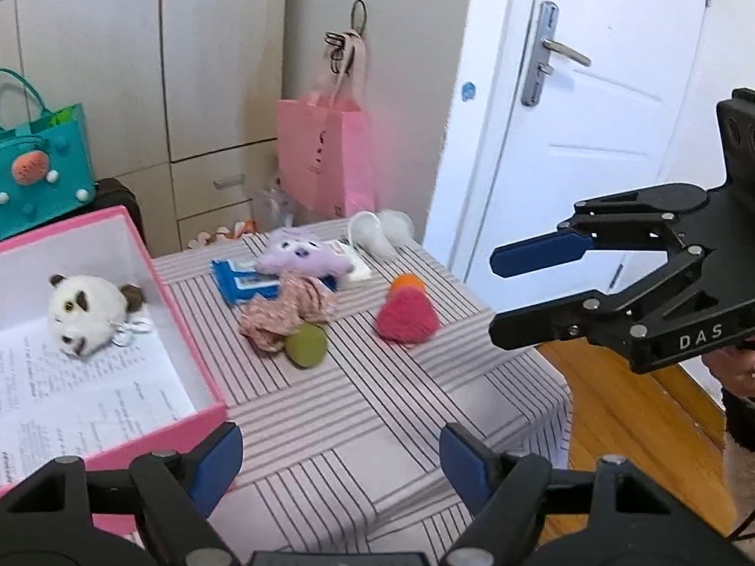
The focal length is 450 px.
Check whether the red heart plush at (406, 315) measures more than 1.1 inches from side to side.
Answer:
yep
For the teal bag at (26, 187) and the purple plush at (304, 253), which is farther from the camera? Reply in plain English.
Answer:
Seen from the camera, of the teal bag at (26, 187) and the purple plush at (304, 253) the further one is the teal bag.
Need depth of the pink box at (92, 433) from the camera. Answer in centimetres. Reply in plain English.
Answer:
The depth of the pink box at (92, 433) is 33.8 centimetres.
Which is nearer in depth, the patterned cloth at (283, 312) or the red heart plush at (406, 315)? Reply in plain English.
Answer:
The patterned cloth at (283, 312) and the red heart plush at (406, 315) differ in depth, and the closer of them is the patterned cloth.
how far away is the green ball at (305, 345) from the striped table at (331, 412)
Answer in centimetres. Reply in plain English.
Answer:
Going straight from the striped table at (331, 412) to the green ball at (305, 345) covers 6.6 centimetres.
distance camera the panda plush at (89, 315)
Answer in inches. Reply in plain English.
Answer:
From where the picture was taken, the panda plush at (89, 315) is about 14.6 inches away.
